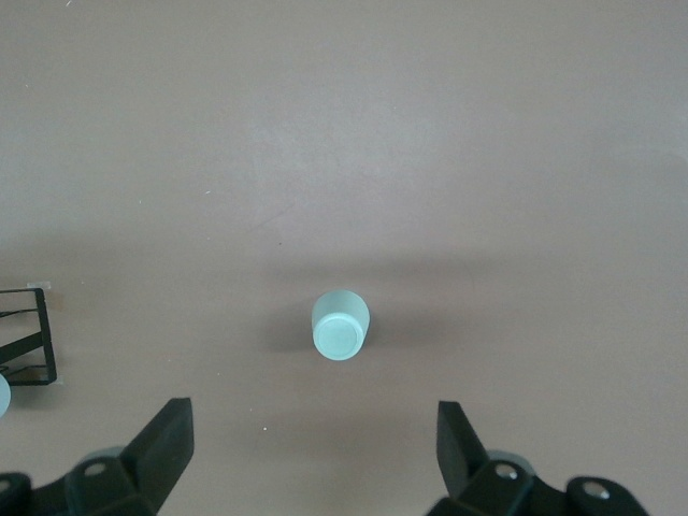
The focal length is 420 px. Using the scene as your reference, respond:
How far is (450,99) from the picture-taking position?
1.653 ft

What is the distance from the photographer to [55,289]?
54.6 cm

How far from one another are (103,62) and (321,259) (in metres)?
0.359

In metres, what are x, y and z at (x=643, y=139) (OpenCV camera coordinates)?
(0.365, -0.148, 0.507)

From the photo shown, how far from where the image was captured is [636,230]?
0.524 meters

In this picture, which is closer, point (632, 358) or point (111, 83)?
point (111, 83)

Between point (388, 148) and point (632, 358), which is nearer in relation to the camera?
point (388, 148)

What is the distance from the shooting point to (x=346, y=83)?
0.503m

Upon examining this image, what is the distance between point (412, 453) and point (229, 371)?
276 millimetres

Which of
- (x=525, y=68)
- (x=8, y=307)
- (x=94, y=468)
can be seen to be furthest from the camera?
(x=8, y=307)

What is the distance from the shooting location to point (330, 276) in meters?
0.539

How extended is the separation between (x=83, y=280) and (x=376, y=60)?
0.469 metres

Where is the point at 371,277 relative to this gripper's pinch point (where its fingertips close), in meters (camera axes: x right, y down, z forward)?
(0.043, -0.036, 0.375)

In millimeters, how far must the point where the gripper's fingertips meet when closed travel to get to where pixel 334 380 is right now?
409

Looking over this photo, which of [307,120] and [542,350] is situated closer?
[307,120]

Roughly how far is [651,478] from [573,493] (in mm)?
654

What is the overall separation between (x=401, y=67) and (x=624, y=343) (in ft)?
1.505

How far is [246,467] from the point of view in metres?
0.580

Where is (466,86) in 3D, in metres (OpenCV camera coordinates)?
(0.144, -0.210, 0.501)

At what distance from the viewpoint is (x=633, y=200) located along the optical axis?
20.41 inches

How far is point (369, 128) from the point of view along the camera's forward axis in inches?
20.08

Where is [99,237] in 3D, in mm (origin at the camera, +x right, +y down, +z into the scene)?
(-320, -29, 535)

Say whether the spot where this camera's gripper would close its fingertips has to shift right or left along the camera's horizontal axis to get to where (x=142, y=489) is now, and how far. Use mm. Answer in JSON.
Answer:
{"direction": "left", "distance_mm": 46}

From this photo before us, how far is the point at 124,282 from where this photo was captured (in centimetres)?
54.3

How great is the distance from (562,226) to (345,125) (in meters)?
0.302

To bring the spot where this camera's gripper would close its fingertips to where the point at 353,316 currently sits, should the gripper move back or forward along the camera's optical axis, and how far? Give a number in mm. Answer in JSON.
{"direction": "forward", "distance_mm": 306}

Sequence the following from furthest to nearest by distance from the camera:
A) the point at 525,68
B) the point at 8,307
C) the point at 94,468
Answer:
1. the point at 8,307
2. the point at 525,68
3. the point at 94,468
